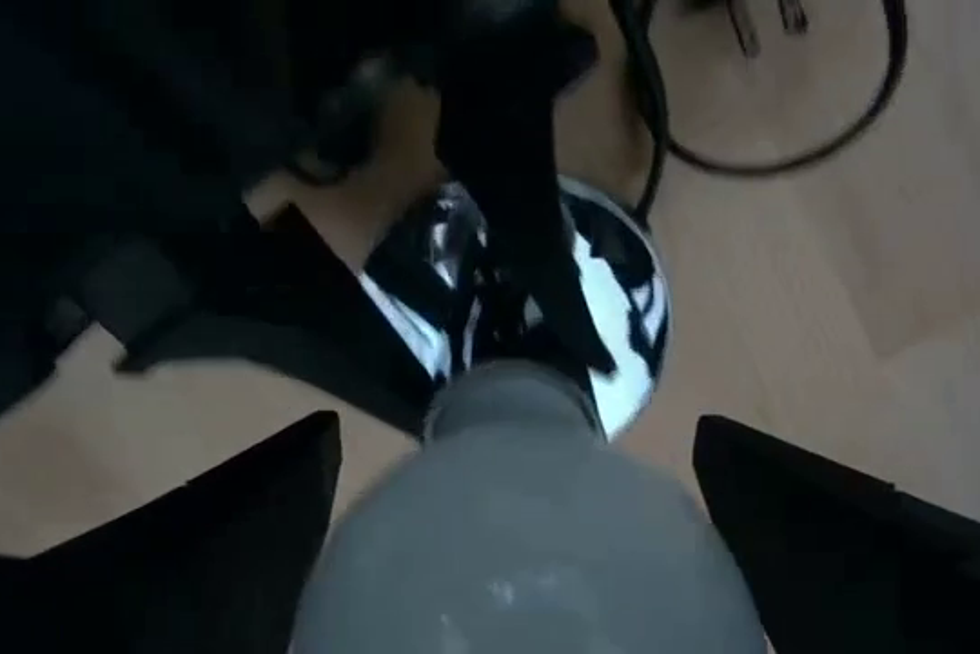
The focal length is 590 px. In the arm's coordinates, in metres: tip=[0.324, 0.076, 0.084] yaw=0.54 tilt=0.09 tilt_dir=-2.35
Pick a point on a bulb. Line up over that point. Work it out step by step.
Bulb: pixel (507, 535)
Going straight down, the gripper lands at: (523, 430)
Offset right in the picture ≈ -0.003 m
Offset up in the picture ≈ 0.009 m, ignoring height (the point only appears below the landing spot because of the viewpoint)
Picture right, in the arm's axes = (cos(yaw), sin(yaw)) = (cos(0.54), sin(0.54)) = (0.858, 0.514)
Picture up, in the arm's axes = (-sin(yaw), cos(yaw)) = (-0.514, 0.858)
Move = offset right × picture right + offset up × picture up = -0.003 × (0.858, 0.514) + 0.009 × (-0.514, 0.858) = (-0.007, 0.006) m
New position = tip + move = (0.324, 0.076) + (-0.007, 0.006) = (0.317, 0.082) m
Length of the move = √((-0.007)² + 0.006²) = 0.009 m
Already lined up (within 0.02 m)? 0.009 < 0.02, so yes
